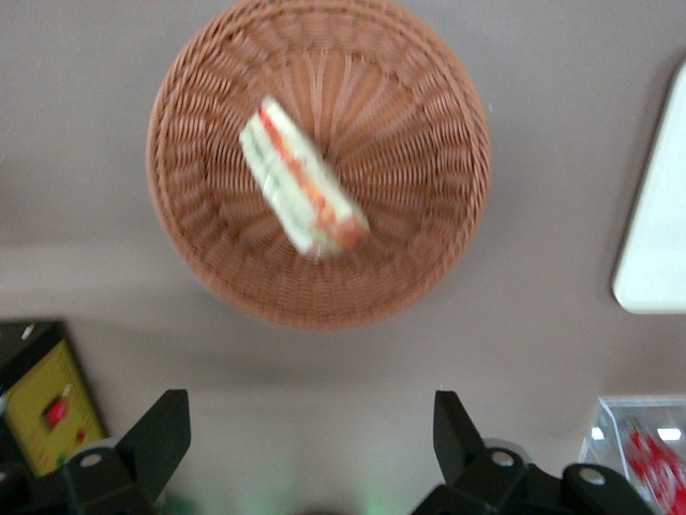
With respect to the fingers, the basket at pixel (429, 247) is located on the right.
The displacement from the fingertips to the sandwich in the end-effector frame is 0.7 inches to the left, 3.5 inches up and 6.4 inches forward.
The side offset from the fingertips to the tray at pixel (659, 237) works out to 13.3 inches to the right.
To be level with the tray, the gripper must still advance 10.6 inches.
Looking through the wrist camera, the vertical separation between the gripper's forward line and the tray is 1.3 inches up.
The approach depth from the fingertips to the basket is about 9.7 inches.
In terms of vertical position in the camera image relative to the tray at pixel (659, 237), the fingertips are further down.
